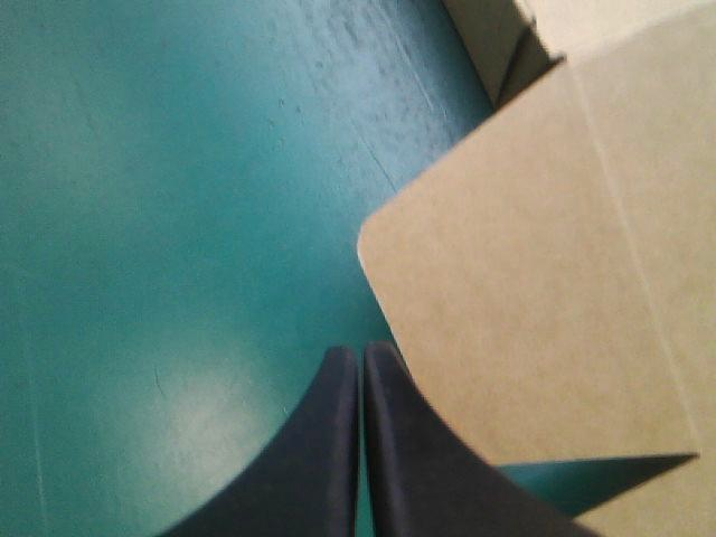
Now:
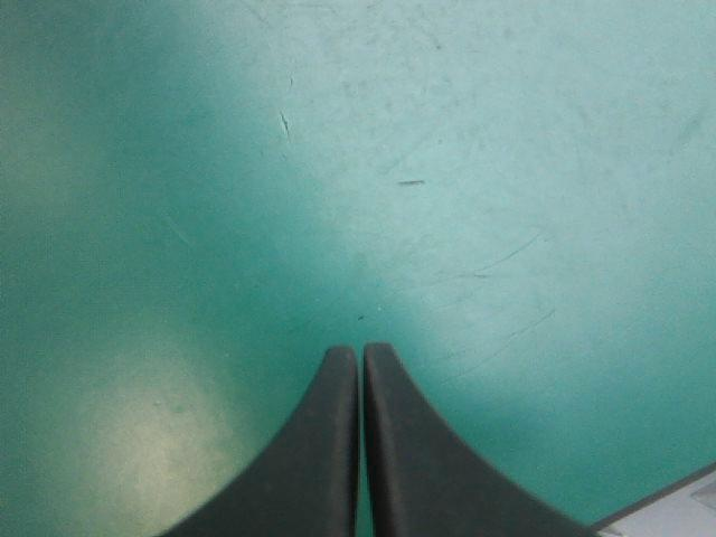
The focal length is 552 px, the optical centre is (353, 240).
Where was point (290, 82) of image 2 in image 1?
hidden
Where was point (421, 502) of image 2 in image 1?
on the gripper
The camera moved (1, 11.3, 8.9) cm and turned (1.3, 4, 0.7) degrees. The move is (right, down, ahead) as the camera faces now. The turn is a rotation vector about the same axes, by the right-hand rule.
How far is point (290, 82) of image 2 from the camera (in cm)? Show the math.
Match in image 1: hidden, so can't triangulate
Estimated depth ≈ 17.2 cm
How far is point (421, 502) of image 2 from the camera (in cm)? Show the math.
Match in image 1: it moves with the camera, so can't triangulate
Estimated depth ≈ 6.4 cm
